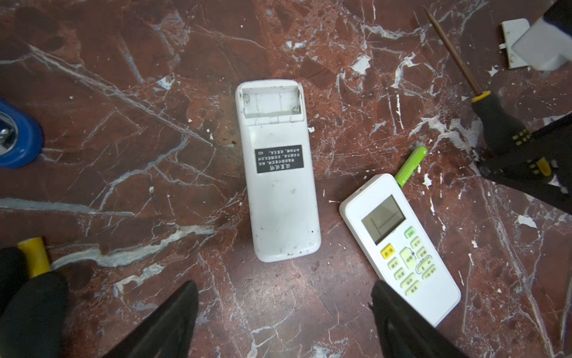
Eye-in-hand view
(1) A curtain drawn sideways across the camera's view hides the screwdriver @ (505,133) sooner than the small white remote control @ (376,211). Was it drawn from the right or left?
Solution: right
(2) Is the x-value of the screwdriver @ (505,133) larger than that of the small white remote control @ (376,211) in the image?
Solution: yes
